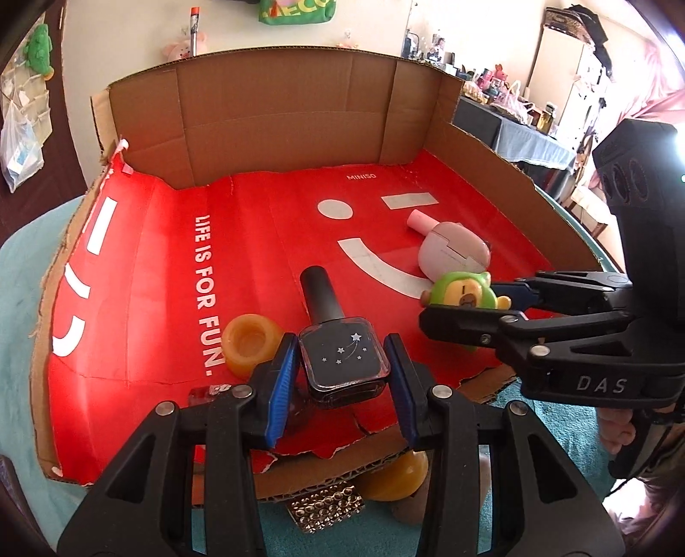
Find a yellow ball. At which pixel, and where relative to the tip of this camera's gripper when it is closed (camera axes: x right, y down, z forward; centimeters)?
(394, 476), offset (2.2, 4.6, -4.9)

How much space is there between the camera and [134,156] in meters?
0.18

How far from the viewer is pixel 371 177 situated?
0.28m

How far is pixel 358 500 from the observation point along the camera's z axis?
80mm

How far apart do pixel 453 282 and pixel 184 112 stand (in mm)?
253

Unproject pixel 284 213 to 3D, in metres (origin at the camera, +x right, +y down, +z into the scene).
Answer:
(-0.047, -0.051, 0.217)

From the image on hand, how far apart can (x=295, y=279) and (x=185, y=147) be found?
0.567ft

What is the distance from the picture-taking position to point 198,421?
6.3 centimetres

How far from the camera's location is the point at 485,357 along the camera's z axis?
14.1 cm

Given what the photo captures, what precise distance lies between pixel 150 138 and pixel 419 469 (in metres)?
0.31

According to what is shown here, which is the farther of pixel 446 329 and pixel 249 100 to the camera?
pixel 249 100

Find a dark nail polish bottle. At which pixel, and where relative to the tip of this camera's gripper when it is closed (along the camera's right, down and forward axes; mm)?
(341, 356), offset (1, -1, -27)

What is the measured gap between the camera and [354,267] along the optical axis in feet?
0.62

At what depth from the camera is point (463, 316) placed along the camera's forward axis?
0.11 meters

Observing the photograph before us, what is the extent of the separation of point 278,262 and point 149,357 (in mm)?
107

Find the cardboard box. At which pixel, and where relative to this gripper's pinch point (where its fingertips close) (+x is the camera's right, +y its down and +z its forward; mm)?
[278, 103], offset (-57, -194, 76)

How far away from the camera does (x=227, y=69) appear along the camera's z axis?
161mm

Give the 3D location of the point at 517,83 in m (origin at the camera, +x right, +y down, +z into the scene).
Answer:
(1.477, -1.581, 1.391)

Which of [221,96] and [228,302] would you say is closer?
[228,302]

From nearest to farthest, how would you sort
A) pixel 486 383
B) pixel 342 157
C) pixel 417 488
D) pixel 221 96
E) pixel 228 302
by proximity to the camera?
pixel 417 488 → pixel 486 383 → pixel 228 302 → pixel 221 96 → pixel 342 157
